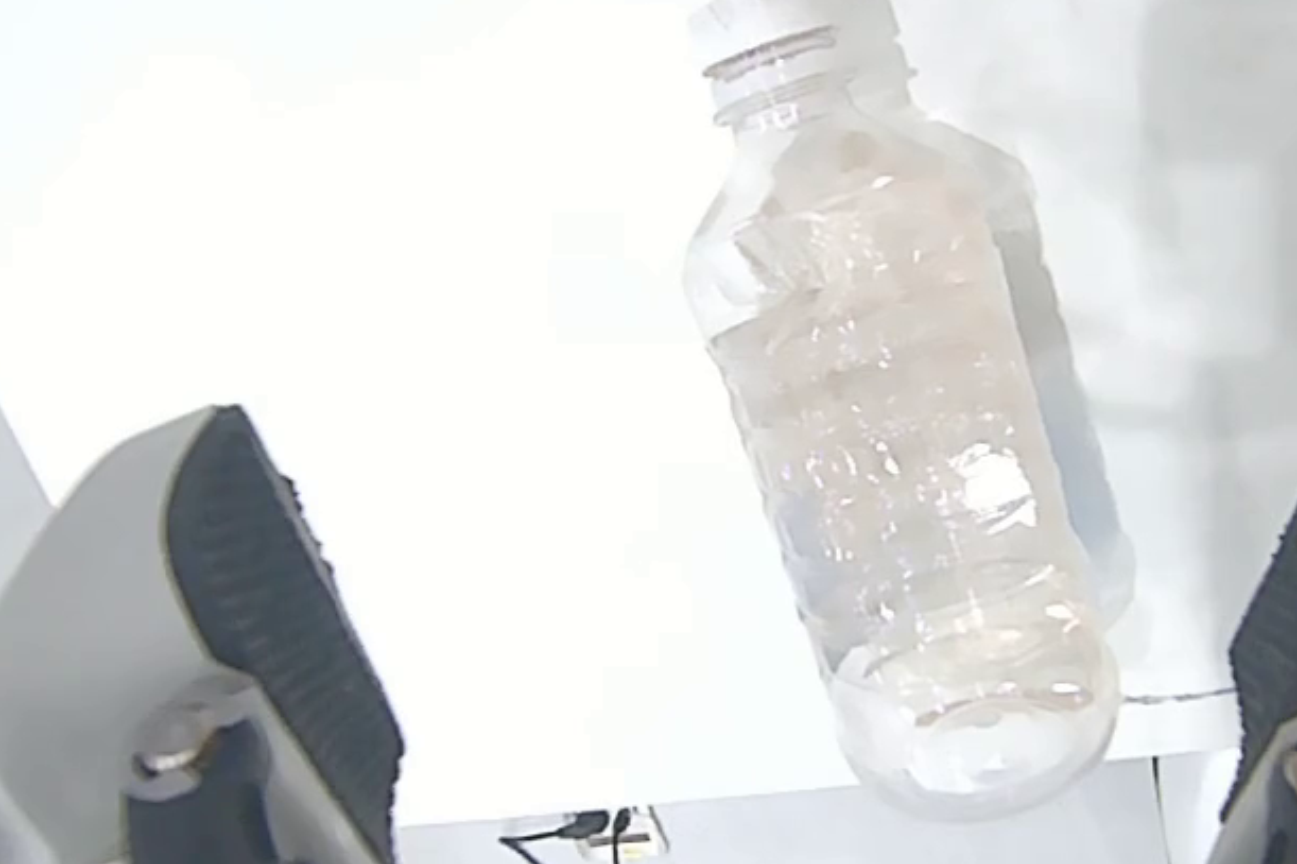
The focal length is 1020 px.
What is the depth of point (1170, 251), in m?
0.230
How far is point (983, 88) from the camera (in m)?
0.229
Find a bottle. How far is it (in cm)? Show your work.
Location: (841, 262)
Edges: (743, 437), (1026, 357)
Size in pixels = √((1026 − 743)² + (437 − 357)²) = 294 px
Actual size ≈ 6.2 cm
Depth = focal length × actual size / size in pixels = 1020 × 6.2 / 294 = 21.5 cm
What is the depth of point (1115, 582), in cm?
26.1
